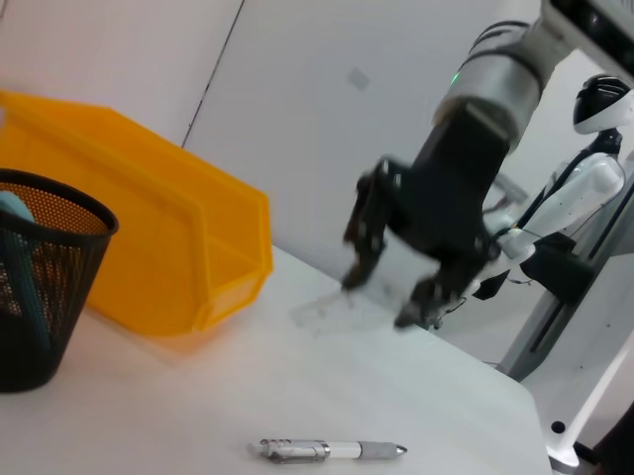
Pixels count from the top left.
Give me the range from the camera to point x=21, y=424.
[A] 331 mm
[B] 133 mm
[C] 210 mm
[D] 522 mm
A
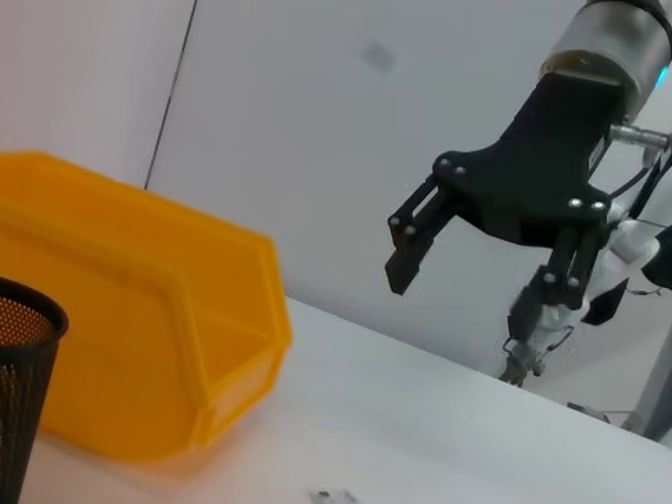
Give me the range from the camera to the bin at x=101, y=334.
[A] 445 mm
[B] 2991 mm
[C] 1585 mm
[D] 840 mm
A
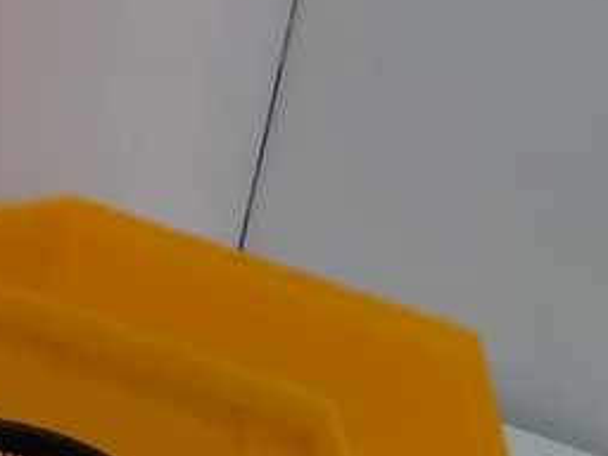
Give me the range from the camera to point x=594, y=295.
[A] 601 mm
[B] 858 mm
B
